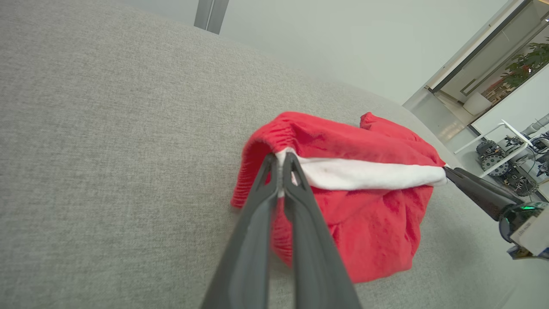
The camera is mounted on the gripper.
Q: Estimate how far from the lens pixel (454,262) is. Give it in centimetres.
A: 24.4
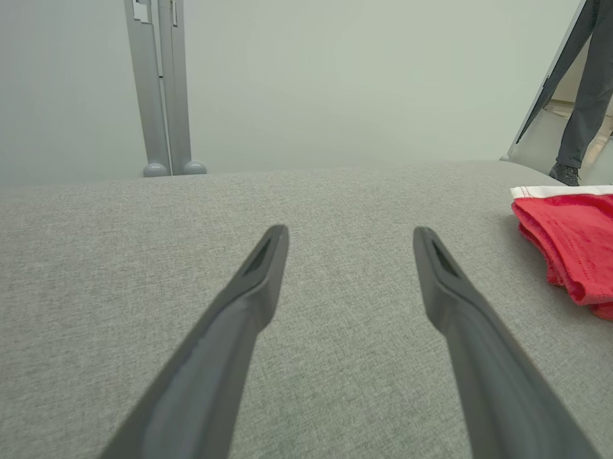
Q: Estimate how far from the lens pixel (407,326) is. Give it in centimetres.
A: 18.9
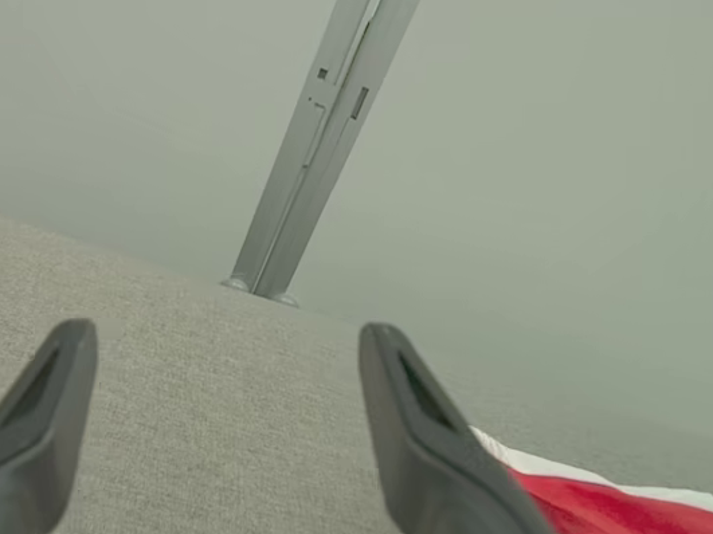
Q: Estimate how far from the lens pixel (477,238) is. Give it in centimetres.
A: 83.2
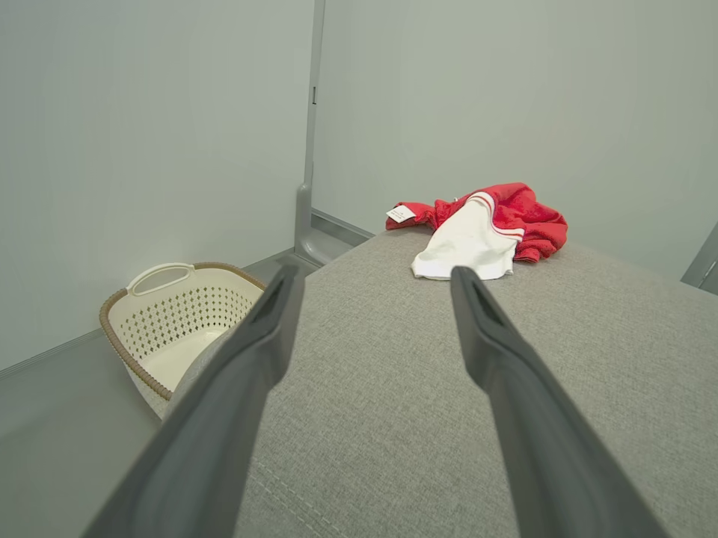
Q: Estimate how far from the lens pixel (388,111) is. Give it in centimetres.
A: 92.0
